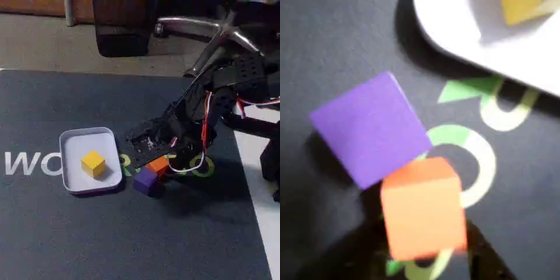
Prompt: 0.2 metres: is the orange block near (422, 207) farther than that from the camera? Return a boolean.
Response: False

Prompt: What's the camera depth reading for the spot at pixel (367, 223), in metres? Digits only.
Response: 0.101

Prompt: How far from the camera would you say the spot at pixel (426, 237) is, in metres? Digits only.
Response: 0.077

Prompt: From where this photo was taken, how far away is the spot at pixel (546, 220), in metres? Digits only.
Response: 0.110

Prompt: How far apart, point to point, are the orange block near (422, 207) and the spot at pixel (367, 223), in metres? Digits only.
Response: 0.041

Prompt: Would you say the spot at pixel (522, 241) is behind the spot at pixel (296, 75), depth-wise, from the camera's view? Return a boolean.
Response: True

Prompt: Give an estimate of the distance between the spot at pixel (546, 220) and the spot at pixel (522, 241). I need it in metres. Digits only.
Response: 0.018

